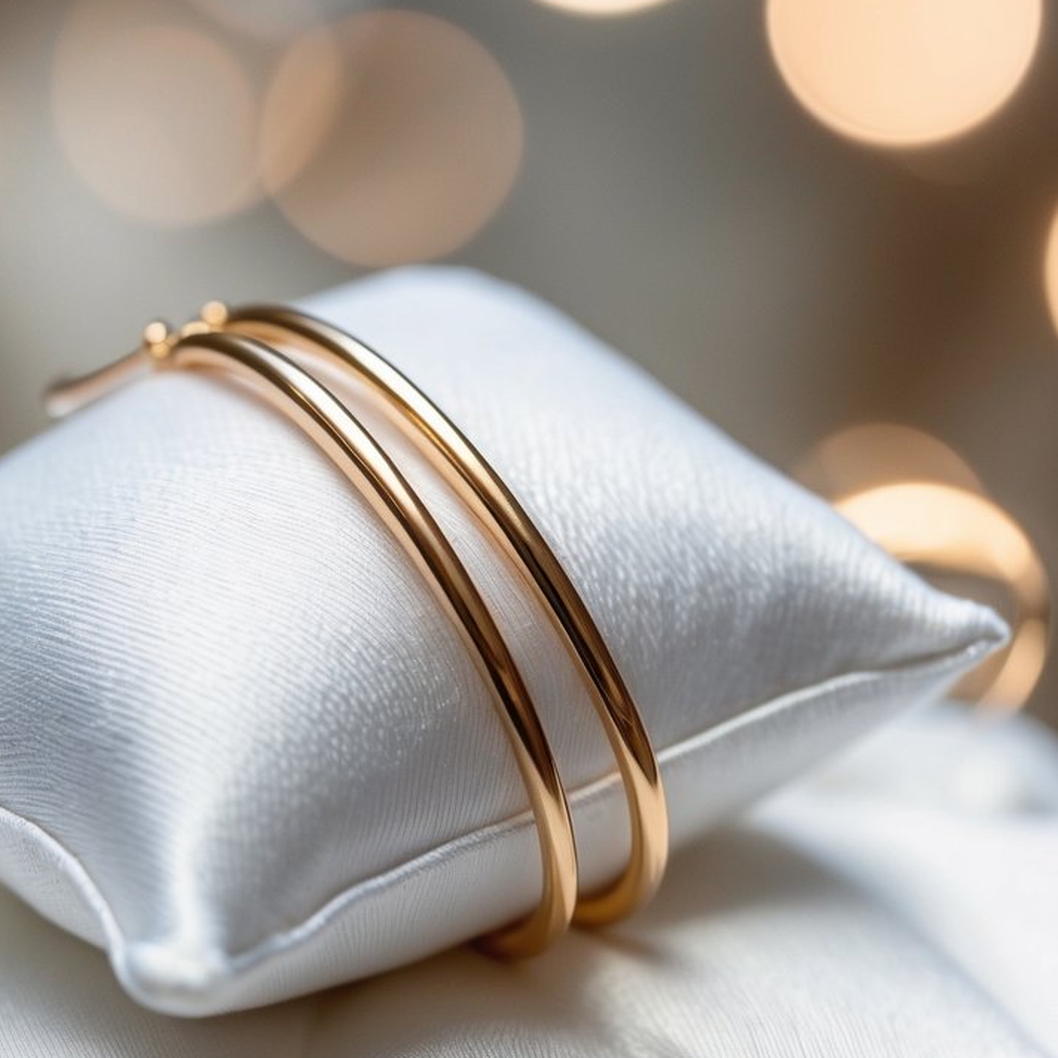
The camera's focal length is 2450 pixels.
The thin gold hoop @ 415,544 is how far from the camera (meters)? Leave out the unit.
0.188
